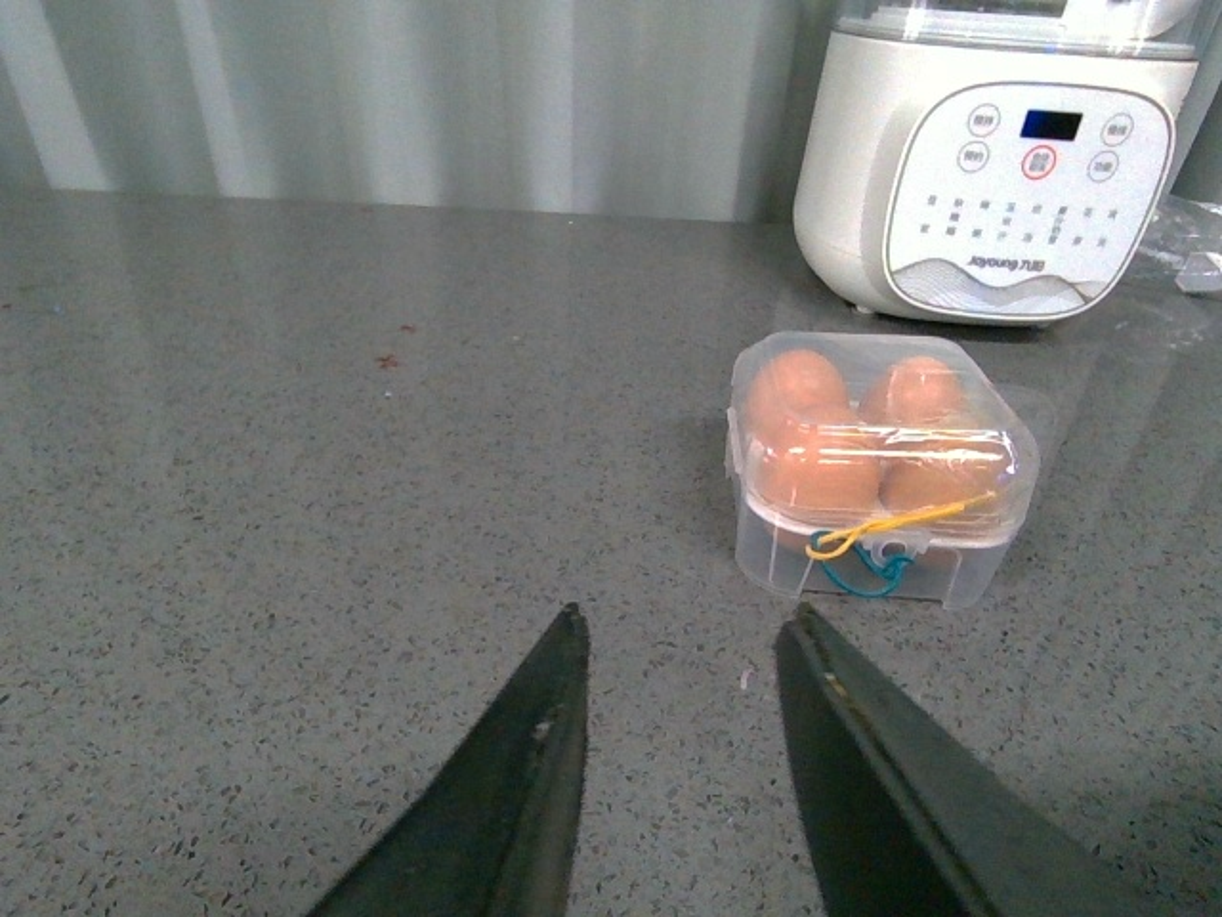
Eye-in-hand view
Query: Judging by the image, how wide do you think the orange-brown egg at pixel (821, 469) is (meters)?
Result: 0.039 m, roughly.
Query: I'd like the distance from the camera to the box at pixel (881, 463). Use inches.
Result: Around 9.9 in.
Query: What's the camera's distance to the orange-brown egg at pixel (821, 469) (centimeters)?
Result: I'd say 24.8 cm.
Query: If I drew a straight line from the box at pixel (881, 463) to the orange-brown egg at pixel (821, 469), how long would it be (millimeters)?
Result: About 21 mm apart.
